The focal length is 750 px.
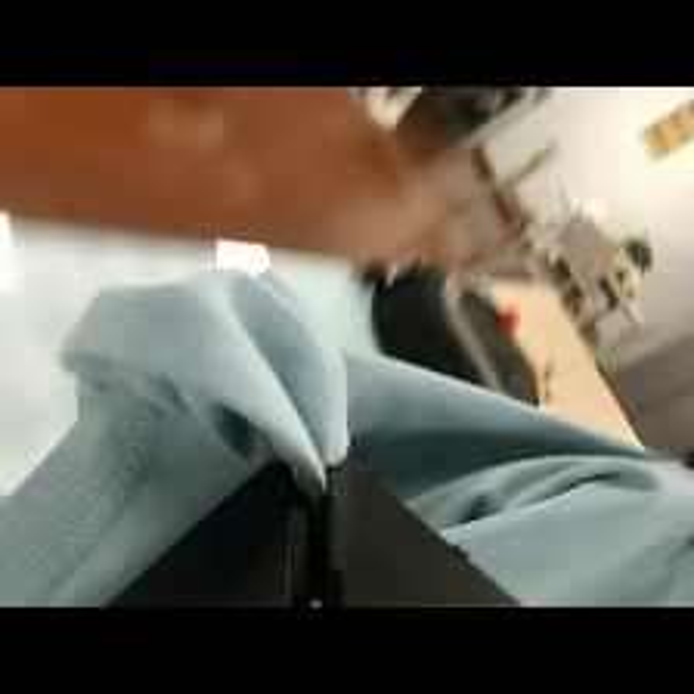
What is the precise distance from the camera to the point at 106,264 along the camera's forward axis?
0.814m

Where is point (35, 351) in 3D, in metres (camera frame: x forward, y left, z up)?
(0.666, 0.257, 0.007)

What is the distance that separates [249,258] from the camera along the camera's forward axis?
1.100m

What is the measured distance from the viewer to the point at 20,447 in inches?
23.58

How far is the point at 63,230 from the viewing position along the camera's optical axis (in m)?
0.785

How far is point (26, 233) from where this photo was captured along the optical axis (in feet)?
2.416

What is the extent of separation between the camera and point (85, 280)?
0.772 meters

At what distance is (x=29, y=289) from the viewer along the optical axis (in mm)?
699

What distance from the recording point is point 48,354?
26.66 inches

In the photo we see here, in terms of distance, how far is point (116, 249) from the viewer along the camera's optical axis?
2.761ft

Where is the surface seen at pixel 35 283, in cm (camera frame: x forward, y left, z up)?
(71.0, 27.5, 7.2)

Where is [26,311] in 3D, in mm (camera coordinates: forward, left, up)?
(682, 272, 44)
